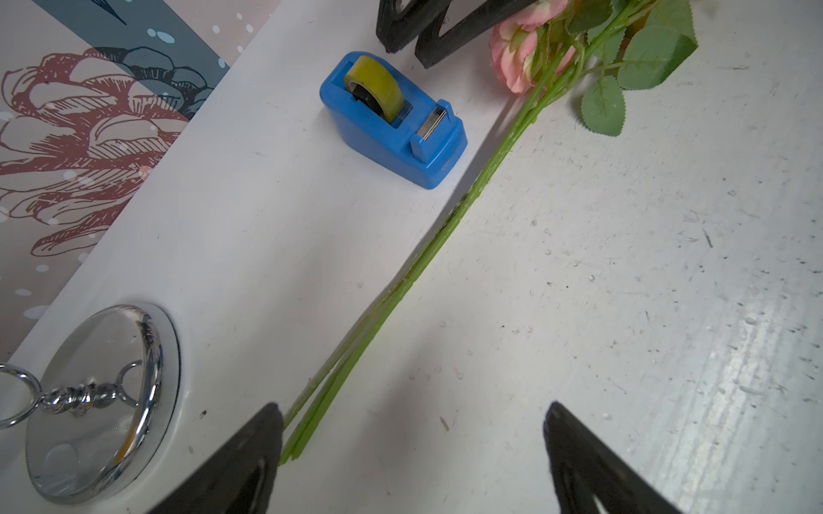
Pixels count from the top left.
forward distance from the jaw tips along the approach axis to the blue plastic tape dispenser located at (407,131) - 7 inches.
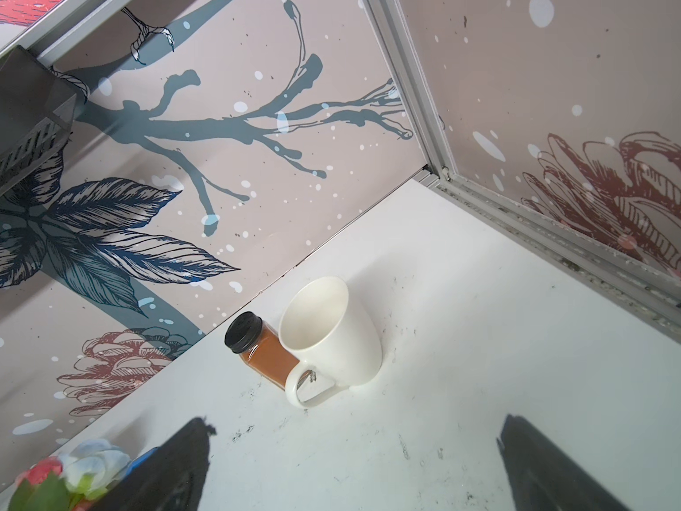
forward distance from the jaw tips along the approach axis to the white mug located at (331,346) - 6 inches.
